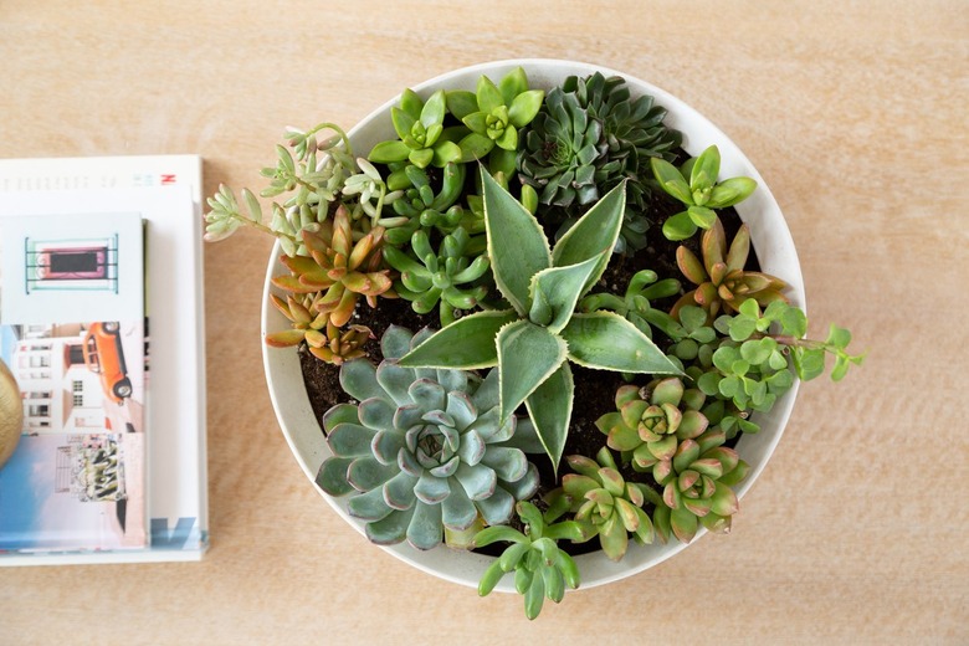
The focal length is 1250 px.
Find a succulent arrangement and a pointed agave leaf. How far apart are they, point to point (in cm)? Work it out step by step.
Succulent arrangement: pixel (529, 322), depth ≈ 71.6 cm
Pointed agave leaf: pixel (513, 244), depth ≈ 71.3 cm
Offset across the image ≈ 4.5 cm
Depth offset = 71.6 − 71.3 = 0.3 cm
Distance = √(offset across the image² + depth offset²) = √(4.5² + 0.3²) = 4.5 cm
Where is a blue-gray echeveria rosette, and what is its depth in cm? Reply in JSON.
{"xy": [424, 447], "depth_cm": 75.4}
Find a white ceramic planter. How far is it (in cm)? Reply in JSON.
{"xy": [750, 213], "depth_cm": 79.8}
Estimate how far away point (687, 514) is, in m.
0.76
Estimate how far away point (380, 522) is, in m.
0.75
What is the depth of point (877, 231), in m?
0.92
